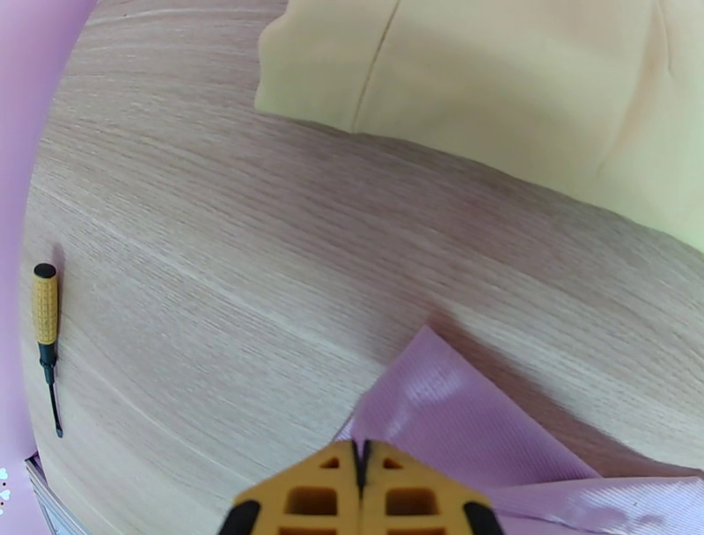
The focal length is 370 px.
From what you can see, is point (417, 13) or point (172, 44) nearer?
point (417, 13)

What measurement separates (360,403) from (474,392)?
4.6 centimetres

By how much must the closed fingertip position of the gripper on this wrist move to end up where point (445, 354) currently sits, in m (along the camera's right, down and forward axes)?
(0.030, -0.019, 0.043)

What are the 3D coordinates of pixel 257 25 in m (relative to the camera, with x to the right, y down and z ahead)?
(-0.047, -0.116, 0.136)

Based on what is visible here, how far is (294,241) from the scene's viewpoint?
14.2 centimetres

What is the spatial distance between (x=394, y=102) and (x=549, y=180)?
5.4 cm

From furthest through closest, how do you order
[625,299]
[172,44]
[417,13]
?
[172,44] > [625,299] > [417,13]

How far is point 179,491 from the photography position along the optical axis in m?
0.178

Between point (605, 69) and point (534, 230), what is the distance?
0.065 metres

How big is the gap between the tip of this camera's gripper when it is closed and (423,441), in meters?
0.057

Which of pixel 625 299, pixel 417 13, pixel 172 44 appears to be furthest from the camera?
pixel 172 44

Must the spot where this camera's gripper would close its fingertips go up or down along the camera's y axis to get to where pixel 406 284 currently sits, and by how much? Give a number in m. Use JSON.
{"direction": "up", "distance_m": 0.045}

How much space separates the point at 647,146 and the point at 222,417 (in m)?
0.206

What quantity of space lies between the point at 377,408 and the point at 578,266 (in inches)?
3.78

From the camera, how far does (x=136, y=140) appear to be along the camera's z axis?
156mm

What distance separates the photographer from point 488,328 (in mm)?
130

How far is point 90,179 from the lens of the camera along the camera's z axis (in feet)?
0.548

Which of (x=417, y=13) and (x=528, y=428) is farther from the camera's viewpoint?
(x=528, y=428)

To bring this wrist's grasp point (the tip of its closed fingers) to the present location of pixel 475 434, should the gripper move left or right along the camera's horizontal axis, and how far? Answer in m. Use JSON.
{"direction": "right", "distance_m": 0.045}

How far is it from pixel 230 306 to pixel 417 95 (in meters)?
0.112

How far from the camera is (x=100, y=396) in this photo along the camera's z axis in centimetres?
18.4

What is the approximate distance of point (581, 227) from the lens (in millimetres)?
118

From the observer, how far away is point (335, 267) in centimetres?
14.0

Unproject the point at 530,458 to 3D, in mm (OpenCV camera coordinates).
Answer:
(73, 78, 129)

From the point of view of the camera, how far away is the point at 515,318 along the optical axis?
127mm

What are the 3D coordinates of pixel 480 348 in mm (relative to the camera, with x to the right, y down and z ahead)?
(46, 28, 131)

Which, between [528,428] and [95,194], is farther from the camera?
[95,194]
